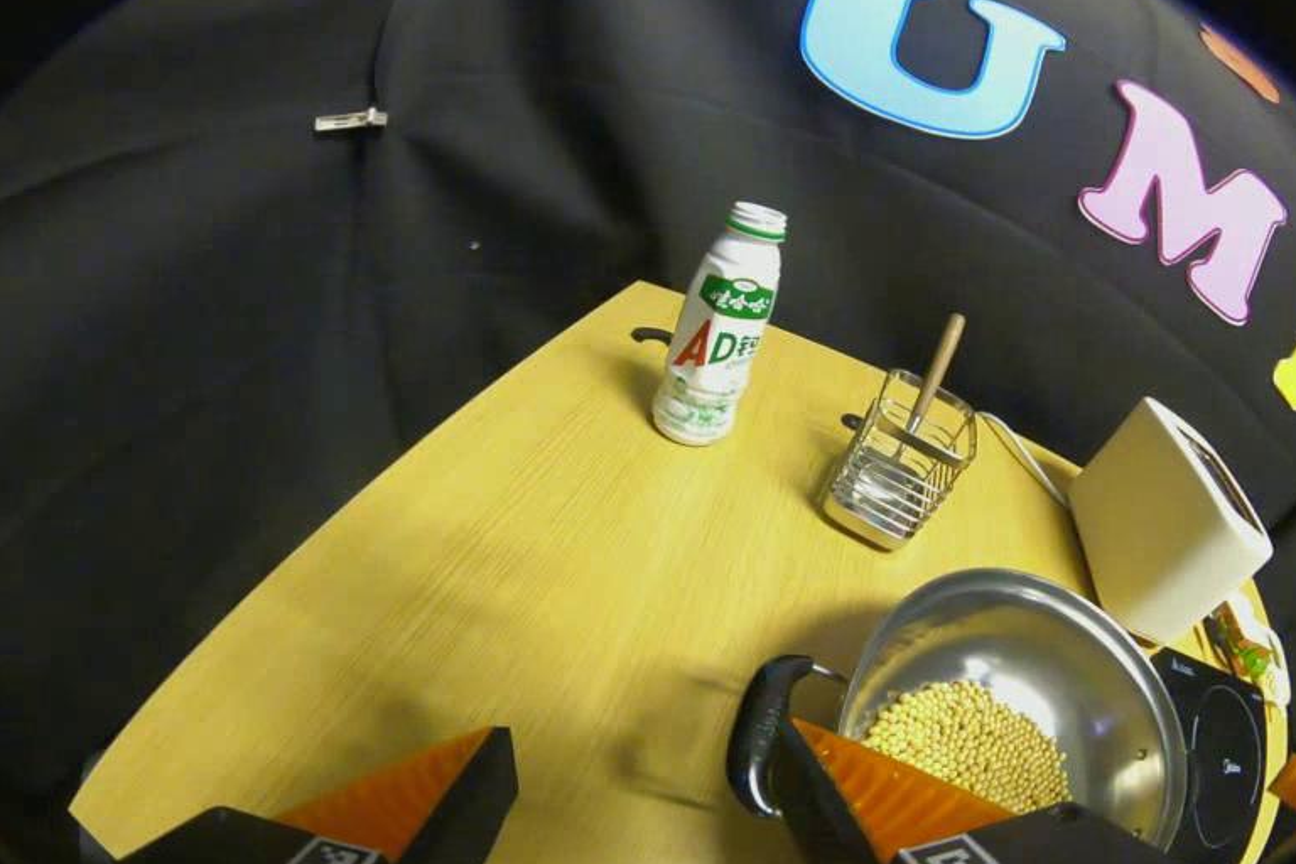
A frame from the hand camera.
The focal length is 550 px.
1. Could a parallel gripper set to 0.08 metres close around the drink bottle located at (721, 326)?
yes
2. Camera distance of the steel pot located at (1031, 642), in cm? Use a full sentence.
Seen from the camera, the steel pot located at (1031, 642) lies at a depth of 28.1 centimetres.
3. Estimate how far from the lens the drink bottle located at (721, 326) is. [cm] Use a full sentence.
The distance from the camera to the drink bottle located at (721, 326) is 32.8 centimetres.
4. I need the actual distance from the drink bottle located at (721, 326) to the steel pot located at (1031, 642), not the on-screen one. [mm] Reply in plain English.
Straight-line distance, the drink bottle located at (721, 326) to the steel pot located at (1031, 642): 310 millimetres.
